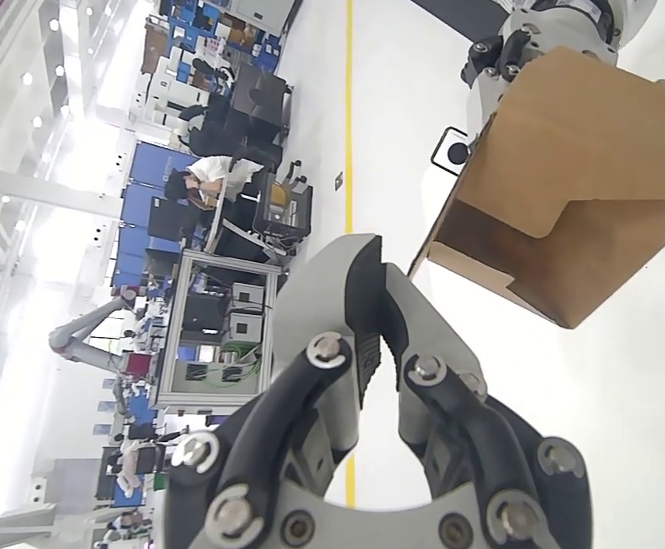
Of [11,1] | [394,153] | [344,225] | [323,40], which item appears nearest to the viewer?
[394,153]

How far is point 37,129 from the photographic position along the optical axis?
266.38 inches

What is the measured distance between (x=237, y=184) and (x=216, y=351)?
4.868 ft

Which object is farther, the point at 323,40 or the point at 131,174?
the point at 131,174

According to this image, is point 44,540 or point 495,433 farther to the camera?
point 44,540

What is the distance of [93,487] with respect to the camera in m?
6.43

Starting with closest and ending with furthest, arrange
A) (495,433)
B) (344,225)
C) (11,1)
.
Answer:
(495,433), (344,225), (11,1)

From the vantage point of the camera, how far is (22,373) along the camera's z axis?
6190 millimetres

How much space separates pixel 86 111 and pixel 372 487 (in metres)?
7.93

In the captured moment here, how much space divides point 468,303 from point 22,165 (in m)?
8.45

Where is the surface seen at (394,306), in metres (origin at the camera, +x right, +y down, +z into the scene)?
(0.019, 0.010, 0.113)

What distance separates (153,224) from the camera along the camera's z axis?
319.7 cm

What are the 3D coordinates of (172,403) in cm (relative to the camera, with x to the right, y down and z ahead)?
(-115.0, 93.0, 280.0)

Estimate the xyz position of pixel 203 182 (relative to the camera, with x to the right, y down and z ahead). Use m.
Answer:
(-1.093, -0.784, 3.266)

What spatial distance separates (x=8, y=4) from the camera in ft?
19.20

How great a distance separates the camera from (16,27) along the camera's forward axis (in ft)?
19.59

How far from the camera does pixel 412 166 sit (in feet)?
6.49

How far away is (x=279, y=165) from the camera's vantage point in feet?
14.27

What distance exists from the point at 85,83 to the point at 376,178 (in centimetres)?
702.5

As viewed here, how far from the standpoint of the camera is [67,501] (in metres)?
6.24

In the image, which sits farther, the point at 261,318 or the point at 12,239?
the point at 12,239

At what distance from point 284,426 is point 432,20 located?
254.4 centimetres

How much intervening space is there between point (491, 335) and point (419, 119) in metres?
1.76
